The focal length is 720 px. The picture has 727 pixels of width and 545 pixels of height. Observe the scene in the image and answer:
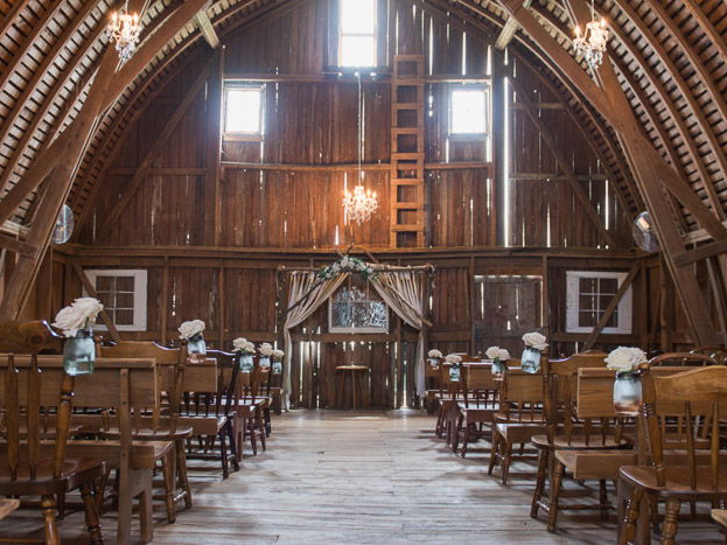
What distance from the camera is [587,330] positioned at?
13033mm

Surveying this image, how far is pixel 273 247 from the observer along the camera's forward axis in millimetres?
13216

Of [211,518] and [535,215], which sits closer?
[211,518]

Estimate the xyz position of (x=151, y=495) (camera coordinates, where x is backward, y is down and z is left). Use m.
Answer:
(-4.21, 1.32, 1.26)

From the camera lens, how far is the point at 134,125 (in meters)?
13.3

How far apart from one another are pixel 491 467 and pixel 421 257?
7.16 metres

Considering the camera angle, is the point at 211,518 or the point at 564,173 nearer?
the point at 211,518

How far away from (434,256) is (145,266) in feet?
17.4

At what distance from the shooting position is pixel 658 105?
35.4ft

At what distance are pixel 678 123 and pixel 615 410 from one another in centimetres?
780

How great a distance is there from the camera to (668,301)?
39.3 ft

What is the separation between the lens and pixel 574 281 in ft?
43.0

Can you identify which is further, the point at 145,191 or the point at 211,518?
the point at 145,191

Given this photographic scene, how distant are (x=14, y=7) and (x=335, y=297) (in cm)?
697

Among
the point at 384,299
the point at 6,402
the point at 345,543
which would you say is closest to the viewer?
the point at 6,402

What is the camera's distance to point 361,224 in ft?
43.9

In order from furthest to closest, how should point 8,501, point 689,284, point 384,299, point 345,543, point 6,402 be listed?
point 384,299, point 689,284, point 345,543, point 6,402, point 8,501

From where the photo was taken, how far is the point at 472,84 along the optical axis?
1378 cm

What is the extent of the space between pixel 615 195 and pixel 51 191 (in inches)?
381

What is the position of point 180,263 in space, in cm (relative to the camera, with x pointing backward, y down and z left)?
(-1312, -17, 337)

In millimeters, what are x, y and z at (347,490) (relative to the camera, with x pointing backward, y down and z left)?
(-5592, 1706, 128)

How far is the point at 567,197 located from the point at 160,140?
7654 mm

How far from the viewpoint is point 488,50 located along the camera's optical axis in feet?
45.2
